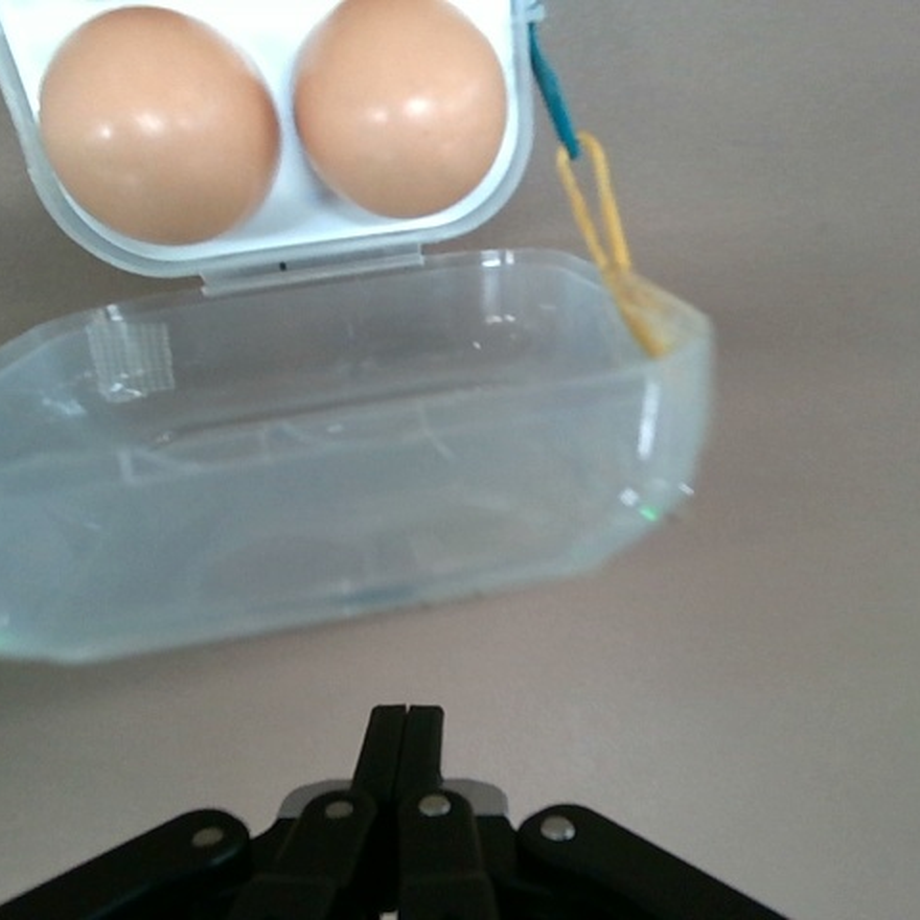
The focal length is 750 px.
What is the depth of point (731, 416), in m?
0.240
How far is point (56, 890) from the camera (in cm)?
9.7
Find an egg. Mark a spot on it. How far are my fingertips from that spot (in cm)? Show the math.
Where the fingertips would meet: pixel (407, 749), depth ≈ 16.4 cm
Egg: pixel (156, 114), depth ≈ 13.0 cm
Ahead = object depth − fingertip depth = 13.0 − 16.4 = -3.4 cm
Right of the fingertips ≈ -4.2 cm
Down from the fingertips ≈ -12.5 cm
Total distance = √(ahead² + right² + down²) = √((-3.4)² + (-4.2)² + (-12.5)²) = 13.6 cm
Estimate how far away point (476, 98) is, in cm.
13.4
